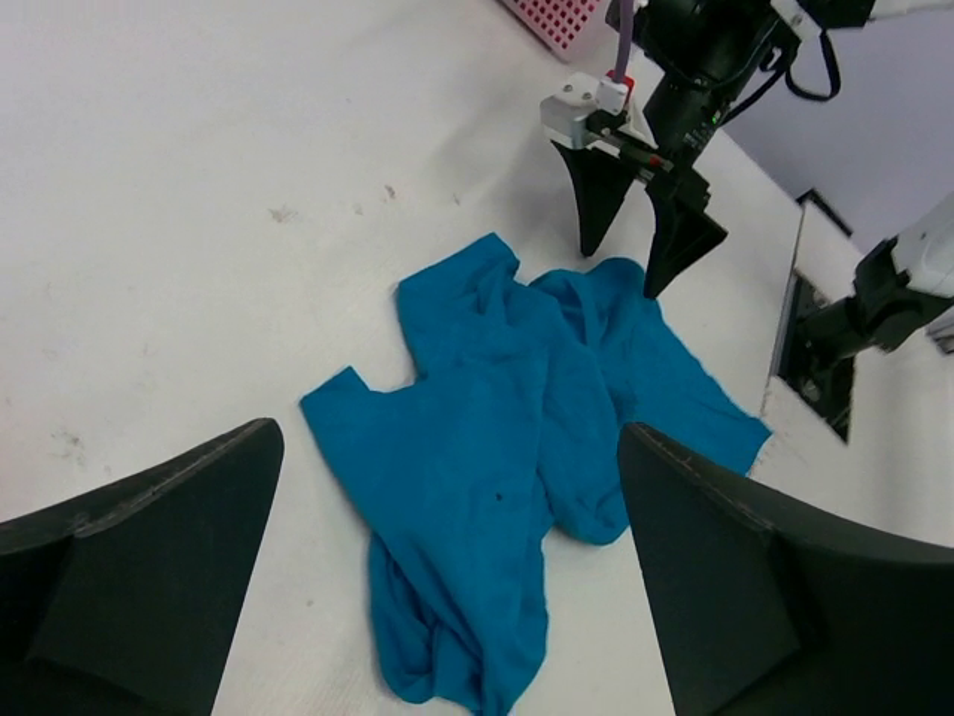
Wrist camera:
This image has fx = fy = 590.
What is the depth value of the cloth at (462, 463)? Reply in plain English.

37.1 centimetres.

